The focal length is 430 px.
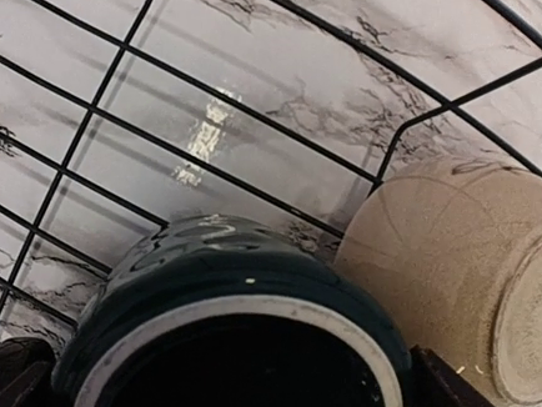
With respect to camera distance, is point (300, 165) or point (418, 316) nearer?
point (418, 316)

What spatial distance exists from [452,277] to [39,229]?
160 mm

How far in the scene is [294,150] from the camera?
7.52 inches

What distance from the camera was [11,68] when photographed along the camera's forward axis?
0.162 meters

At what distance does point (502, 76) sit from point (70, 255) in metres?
0.245

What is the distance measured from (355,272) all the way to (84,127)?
125mm

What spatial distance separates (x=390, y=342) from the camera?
0.086 m

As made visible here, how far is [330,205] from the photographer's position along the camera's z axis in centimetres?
19.5

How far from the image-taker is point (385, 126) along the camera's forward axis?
20.1 cm

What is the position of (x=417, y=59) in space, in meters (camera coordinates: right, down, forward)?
(0.077, -0.072, 0.206)

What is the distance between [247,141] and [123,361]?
0.422ft

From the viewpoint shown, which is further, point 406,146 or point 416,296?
point 406,146

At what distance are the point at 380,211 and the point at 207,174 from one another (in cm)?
7.4

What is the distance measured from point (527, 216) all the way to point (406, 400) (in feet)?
0.240

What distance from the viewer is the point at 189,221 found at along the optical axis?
6.89 inches

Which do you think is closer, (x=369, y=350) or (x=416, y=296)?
(x=369, y=350)

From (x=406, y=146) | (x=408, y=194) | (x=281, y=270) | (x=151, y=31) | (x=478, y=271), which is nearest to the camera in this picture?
(x=281, y=270)

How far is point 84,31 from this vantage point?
17.0 centimetres

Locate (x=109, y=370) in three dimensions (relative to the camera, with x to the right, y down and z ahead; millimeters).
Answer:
(-29, 31, 71)

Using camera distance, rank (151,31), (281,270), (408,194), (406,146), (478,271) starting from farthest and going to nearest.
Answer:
1. (406,146)
2. (151,31)
3. (408,194)
4. (478,271)
5. (281,270)

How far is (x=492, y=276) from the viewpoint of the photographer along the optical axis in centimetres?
11.7

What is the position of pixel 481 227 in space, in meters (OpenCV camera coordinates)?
(0.066, 0.008, 0.125)

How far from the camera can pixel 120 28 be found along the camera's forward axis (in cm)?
17.4
